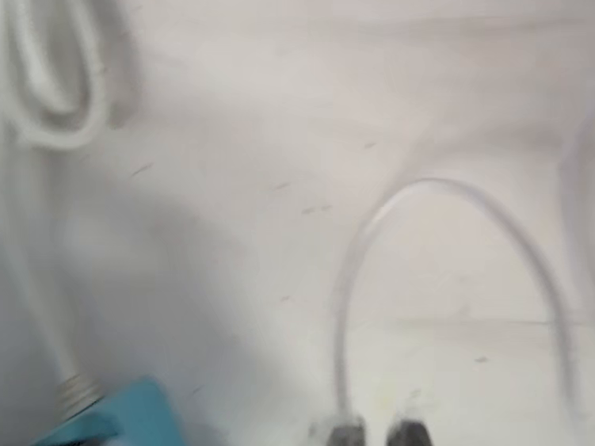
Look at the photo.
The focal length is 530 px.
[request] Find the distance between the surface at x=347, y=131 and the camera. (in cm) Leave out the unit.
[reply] 20.5
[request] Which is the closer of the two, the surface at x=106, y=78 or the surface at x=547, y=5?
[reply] surface at x=547, y=5
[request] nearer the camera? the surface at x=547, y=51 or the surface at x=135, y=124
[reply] surface at x=547, y=51
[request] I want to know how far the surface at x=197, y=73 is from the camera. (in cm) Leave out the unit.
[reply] 21.9
